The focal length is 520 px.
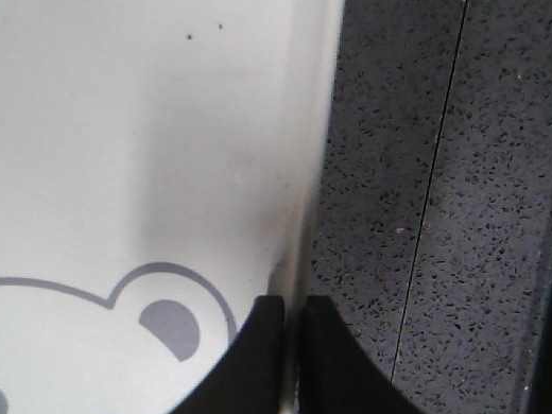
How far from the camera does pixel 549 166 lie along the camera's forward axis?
0.804ft

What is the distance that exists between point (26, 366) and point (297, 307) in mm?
85

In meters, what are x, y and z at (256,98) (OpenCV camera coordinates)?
(-0.005, -0.027, 0.128)

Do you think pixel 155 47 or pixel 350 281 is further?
pixel 350 281

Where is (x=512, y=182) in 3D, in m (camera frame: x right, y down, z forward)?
(0.112, -0.012, 0.248)

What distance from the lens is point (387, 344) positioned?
10.12 inches

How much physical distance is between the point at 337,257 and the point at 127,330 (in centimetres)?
14.2

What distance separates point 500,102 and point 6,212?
21.5 centimetres

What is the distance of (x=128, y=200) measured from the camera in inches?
5.28

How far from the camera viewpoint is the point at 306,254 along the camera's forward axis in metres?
0.132

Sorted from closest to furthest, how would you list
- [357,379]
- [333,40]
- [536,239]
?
[357,379], [333,40], [536,239]

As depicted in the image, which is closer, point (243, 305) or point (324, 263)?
point (243, 305)

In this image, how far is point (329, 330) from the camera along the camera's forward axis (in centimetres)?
9.8

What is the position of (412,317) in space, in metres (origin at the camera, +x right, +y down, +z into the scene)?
(0.066, 0.054, 0.255)

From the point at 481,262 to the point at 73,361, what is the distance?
185 millimetres

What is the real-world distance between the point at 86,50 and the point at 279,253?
0.070 metres

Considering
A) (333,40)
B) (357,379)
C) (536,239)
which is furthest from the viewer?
(536,239)

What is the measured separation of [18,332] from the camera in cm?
14.8

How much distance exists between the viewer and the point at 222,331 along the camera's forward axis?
0.134m

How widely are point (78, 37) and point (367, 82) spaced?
0.162 meters

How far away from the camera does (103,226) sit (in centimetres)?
13.7

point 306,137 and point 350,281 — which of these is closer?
point 306,137

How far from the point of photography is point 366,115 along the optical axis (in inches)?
10.32
